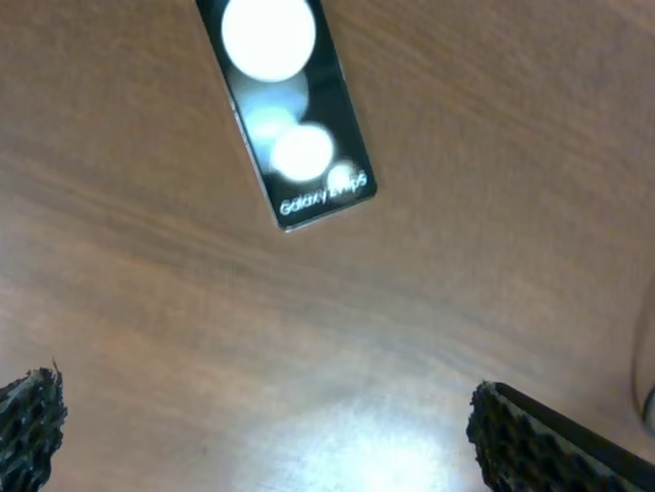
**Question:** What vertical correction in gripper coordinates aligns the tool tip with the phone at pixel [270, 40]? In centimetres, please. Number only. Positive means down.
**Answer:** -7

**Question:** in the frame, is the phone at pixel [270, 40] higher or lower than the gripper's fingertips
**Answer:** Higher.

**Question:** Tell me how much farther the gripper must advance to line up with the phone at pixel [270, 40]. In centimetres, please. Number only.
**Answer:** 23

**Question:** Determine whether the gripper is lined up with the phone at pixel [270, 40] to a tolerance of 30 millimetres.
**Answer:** No.

